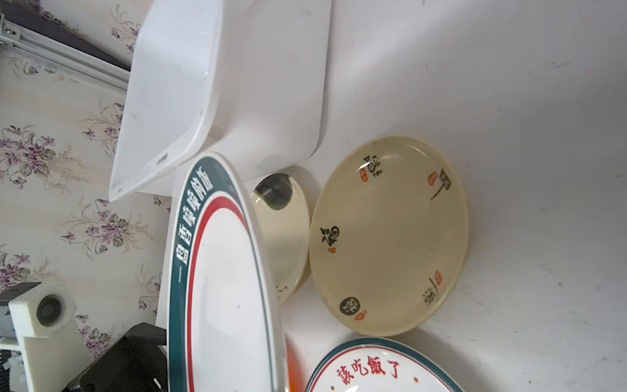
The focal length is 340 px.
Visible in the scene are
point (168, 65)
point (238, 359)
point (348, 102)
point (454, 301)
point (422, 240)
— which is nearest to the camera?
point (238, 359)

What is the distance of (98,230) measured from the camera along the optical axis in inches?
27.07

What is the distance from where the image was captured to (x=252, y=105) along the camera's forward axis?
30.8 centimetres

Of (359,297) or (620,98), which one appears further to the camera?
(359,297)

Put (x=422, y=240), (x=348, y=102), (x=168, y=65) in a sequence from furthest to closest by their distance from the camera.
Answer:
1. (x=168, y=65)
2. (x=348, y=102)
3. (x=422, y=240)

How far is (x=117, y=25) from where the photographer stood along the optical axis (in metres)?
0.69

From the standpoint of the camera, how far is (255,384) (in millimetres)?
134

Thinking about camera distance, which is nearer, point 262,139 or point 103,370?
point 103,370

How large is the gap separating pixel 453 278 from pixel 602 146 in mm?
102

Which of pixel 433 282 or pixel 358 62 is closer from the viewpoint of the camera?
pixel 433 282

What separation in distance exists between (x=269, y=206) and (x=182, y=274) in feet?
0.70

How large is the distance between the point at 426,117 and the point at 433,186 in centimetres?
5.9

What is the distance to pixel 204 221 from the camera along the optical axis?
0.18 meters

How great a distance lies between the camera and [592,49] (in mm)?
217

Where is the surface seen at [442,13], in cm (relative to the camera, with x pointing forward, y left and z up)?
(30.2, -10.4, 13.9)

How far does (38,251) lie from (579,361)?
0.81m

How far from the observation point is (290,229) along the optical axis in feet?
1.26

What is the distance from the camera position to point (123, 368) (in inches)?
10.19

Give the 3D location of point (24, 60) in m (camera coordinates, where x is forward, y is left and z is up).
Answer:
(0.652, 0.596, 0.260)

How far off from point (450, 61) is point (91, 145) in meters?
0.74

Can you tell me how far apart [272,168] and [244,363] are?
0.926 ft

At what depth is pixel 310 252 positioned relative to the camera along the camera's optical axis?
32.9 cm

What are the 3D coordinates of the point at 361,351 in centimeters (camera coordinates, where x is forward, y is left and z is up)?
(26.5, -3.7, -11.6)
